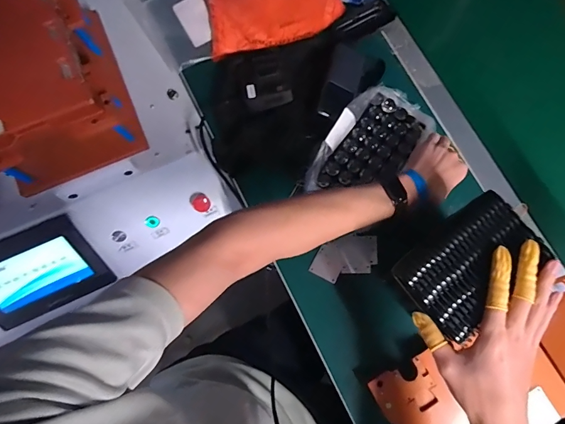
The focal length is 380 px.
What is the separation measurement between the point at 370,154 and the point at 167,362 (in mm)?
475

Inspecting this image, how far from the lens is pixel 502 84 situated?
3.018 feet

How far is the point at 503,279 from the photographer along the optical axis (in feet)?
1.119

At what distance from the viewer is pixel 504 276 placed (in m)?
0.342

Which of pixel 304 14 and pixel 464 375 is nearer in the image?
pixel 464 375

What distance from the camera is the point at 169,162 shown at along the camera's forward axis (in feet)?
2.164

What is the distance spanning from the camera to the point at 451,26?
994 millimetres

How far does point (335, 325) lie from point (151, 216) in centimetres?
36.1

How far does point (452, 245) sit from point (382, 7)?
0.478 meters

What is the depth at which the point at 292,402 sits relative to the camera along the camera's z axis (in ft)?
1.827

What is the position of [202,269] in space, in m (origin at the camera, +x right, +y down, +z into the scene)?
(-0.071, 0.053, 0.361)

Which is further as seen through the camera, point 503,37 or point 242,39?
point 503,37

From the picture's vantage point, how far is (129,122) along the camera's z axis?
57.5 cm

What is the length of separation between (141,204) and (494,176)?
1.918 ft

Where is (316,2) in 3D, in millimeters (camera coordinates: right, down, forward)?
(54, -322, 579)

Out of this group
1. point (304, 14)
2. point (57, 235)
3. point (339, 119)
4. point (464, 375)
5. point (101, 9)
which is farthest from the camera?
point (101, 9)

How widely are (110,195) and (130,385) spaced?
403 millimetres

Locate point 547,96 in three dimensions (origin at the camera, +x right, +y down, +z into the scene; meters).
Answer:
(0.633, -0.277, 0.825)

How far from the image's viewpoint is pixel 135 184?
651 mm

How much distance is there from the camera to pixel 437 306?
0.367m

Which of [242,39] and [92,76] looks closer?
[92,76]

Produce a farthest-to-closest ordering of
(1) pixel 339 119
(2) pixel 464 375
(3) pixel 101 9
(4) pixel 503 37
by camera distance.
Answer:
1. (4) pixel 503 37
2. (3) pixel 101 9
3. (1) pixel 339 119
4. (2) pixel 464 375

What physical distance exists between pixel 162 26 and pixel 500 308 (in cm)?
65.5
